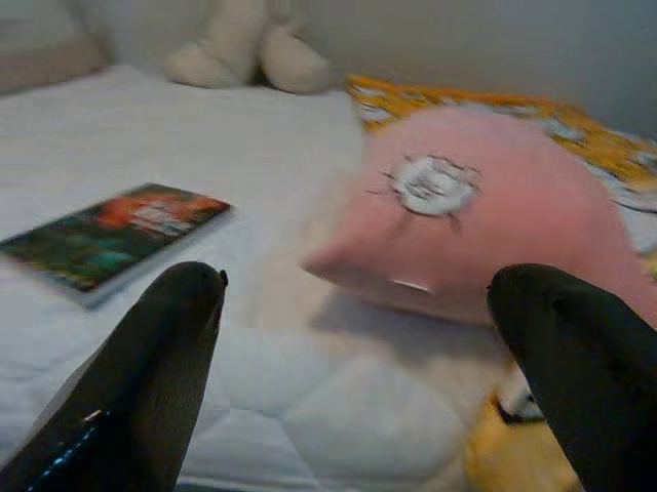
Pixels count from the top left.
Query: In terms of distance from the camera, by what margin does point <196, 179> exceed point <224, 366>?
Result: I'd say 11 inches.
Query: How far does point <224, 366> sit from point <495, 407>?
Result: Around 8 inches.
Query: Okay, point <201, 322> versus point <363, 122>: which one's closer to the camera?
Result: Point <201, 322>, by the look of it.
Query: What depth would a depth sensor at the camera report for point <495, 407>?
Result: The camera is 12 inches from point <495, 407>.
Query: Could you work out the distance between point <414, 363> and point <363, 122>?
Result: About 27 inches.
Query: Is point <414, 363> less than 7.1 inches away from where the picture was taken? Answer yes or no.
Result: no
